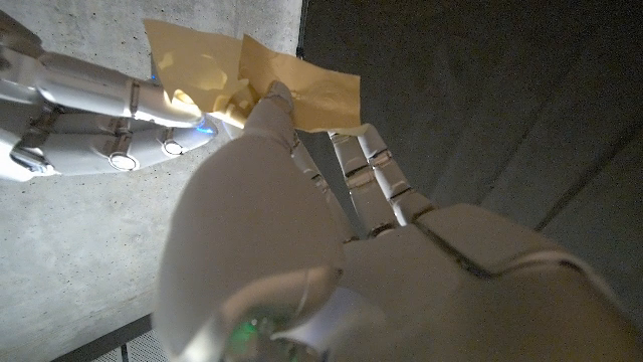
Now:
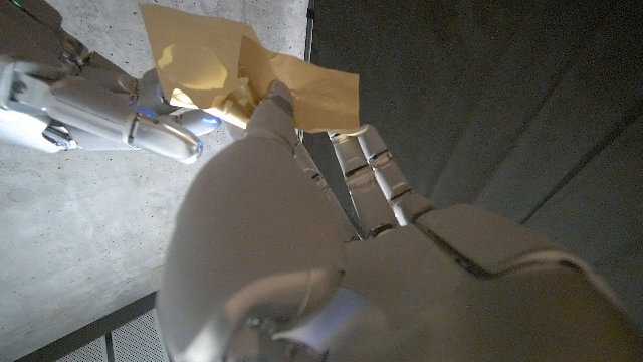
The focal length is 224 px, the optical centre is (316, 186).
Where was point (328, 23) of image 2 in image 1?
[315, 61]
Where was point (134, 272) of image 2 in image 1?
[99, 305]
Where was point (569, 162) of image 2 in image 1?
[545, 206]
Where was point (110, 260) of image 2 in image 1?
[72, 293]
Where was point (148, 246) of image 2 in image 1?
[117, 277]
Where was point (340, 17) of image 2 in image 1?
[326, 56]
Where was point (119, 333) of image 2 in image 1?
out of view
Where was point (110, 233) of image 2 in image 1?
[74, 263]
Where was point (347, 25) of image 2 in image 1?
[332, 64]
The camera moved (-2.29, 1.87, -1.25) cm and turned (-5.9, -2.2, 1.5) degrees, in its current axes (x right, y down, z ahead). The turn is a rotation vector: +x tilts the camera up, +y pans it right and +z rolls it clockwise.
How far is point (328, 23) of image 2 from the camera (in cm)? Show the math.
In image 1: (315, 61)
Lens distortion: small, but non-square pixels can throw off triangulation
Depth ≈ 69.0 cm
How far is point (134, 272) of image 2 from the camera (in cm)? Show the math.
In image 1: (99, 305)
Lens distortion: small, but non-square pixels can throw off triangulation
Depth ≈ 101.7 cm
